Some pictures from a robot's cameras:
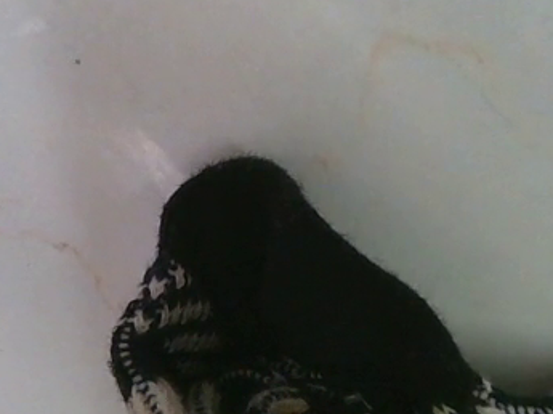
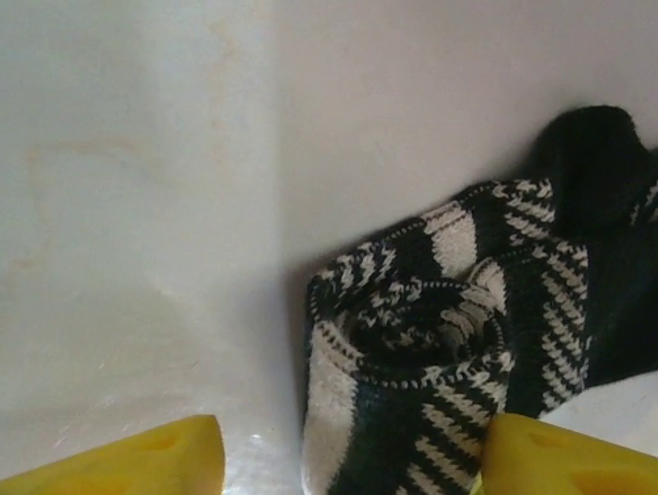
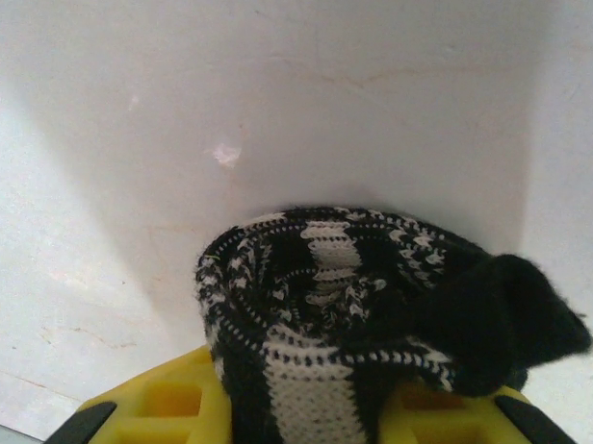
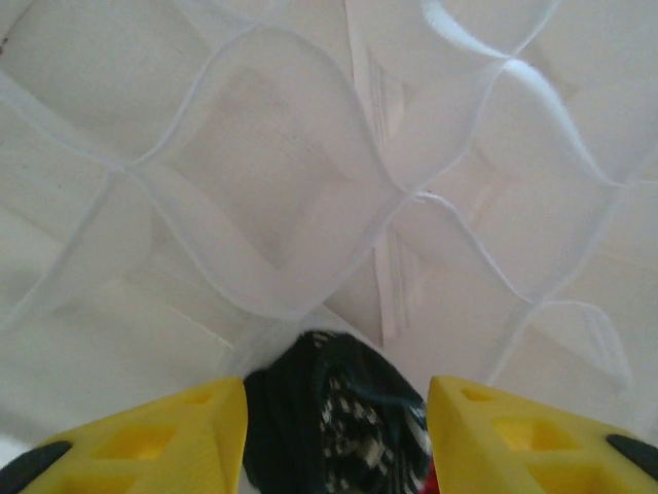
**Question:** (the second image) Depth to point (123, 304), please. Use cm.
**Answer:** 8.9 centimetres

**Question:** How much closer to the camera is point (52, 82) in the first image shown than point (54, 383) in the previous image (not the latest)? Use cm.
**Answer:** 5.9 centimetres

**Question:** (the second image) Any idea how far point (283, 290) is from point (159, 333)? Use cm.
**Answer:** 2.5 centimetres

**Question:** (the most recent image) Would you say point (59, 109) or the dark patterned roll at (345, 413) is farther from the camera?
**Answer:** point (59, 109)

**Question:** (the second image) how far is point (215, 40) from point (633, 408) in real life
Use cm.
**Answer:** 25.5 centimetres

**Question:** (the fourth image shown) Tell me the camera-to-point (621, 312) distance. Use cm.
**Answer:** 30.0 centimetres

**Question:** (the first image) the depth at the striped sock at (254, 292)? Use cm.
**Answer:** 9.0 centimetres

